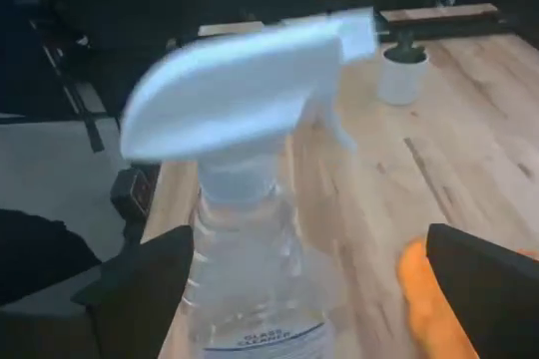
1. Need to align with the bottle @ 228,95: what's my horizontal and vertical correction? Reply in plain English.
Centering the claw on the bottle @ 228,95 means moving it 2.8 centimetres to the left and 4.5 centimetres up.
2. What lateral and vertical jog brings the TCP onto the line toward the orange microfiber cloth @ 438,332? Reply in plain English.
The lateral and vertical move bringing the gripper in line with the orange microfiber cloth @ 438,332 is 12.5 centimetres to the right and 16.2 centimetres down.
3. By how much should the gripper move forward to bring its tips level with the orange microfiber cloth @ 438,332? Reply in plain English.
Ignoring sideways offset, the orange microfiber cloth @ 438,332 is ahead of the fingertips along the approach axis by 11.7 centimetres.
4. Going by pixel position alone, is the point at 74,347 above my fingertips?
No.
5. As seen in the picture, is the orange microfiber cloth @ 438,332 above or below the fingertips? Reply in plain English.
The orange microfiber cloth @ 438,332 appears below the fingertips in the picture.
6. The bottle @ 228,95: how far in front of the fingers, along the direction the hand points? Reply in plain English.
The forward distance from the fingertips along the gripper's pointing direction to the bottle @ 228,95 is 1.7 centimetres.
